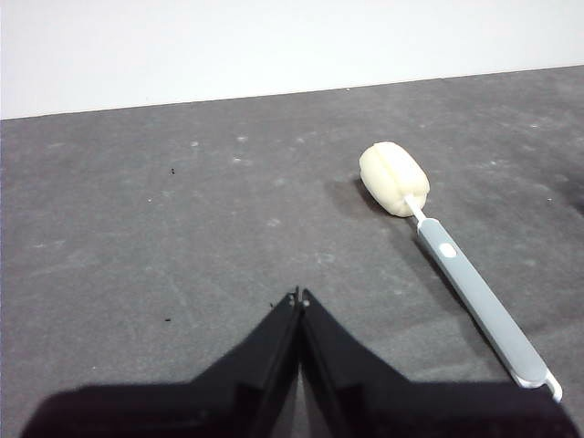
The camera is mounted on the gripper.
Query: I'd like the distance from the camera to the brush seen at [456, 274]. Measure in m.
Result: 0.298m.
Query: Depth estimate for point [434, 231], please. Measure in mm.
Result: 335mm.
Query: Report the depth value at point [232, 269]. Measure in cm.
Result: 33.2cm.
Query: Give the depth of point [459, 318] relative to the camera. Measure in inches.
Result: 11.2in.
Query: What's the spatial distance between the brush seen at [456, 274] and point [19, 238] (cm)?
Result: 37.3cm.
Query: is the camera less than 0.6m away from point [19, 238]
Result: Yep.
